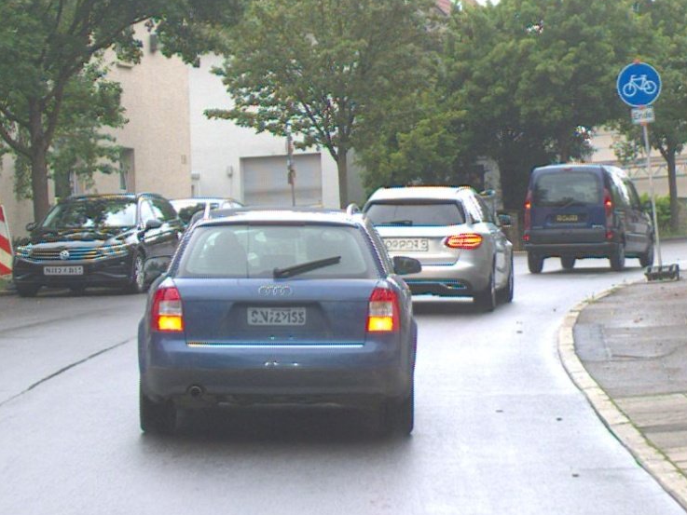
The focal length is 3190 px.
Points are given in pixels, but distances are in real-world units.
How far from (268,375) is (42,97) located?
37.2 m

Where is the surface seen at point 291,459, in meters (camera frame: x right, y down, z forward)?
(-0.29, 1.13, 17.97)

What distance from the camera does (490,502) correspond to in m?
15.8

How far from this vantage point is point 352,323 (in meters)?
18.9

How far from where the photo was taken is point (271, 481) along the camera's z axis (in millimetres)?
16817

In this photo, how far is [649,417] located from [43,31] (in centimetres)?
3002

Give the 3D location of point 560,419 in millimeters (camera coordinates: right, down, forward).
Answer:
(1432, 1064, 21064)

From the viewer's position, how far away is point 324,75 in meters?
66.2

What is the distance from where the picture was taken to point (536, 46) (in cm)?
7707

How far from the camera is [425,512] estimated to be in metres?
15.4

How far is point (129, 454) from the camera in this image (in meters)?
18.4

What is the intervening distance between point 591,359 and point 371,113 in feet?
134

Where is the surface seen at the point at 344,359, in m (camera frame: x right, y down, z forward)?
(0.00, 0.60, 18.90)

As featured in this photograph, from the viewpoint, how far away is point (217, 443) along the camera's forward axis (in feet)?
62.9

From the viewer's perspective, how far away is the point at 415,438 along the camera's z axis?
762 inches
